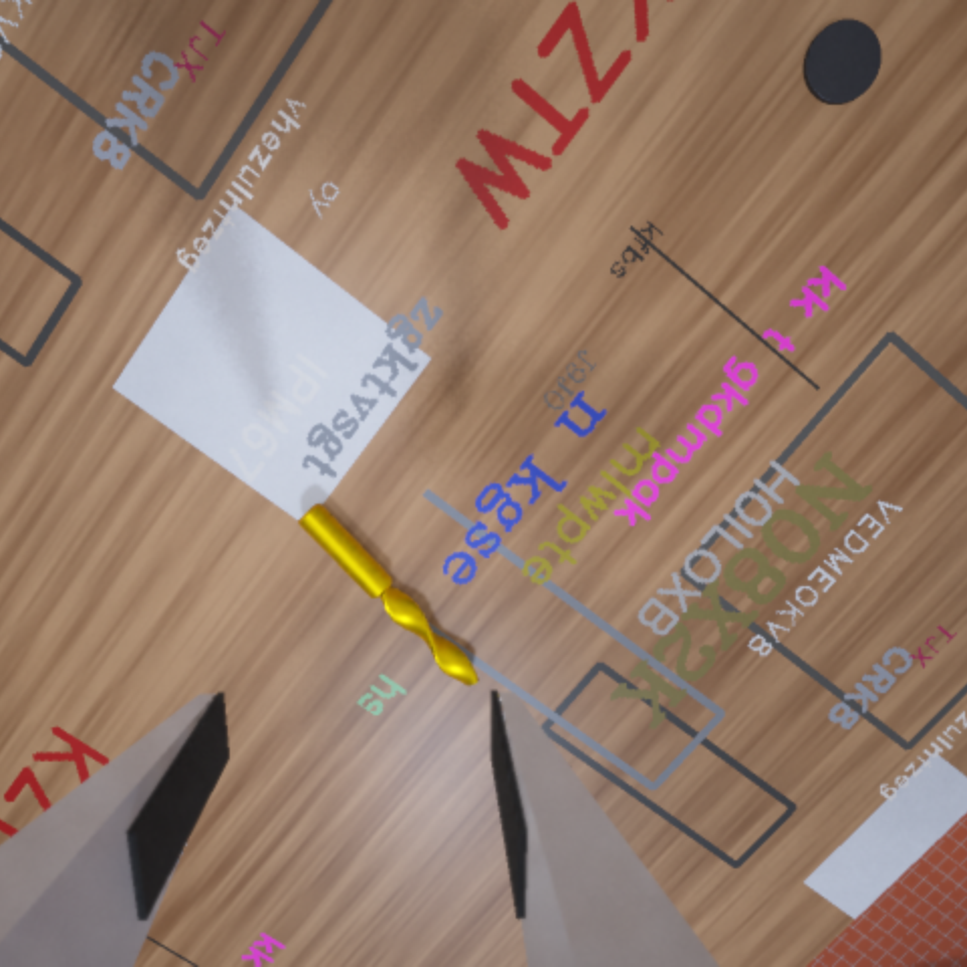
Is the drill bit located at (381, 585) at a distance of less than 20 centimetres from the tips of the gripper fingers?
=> Yep
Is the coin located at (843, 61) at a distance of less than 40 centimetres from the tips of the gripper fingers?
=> Yep
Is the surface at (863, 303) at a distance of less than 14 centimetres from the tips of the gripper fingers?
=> Nope
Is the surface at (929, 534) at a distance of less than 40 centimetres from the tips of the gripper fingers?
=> Yep
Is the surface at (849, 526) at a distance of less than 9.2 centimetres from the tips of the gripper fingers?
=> Nope
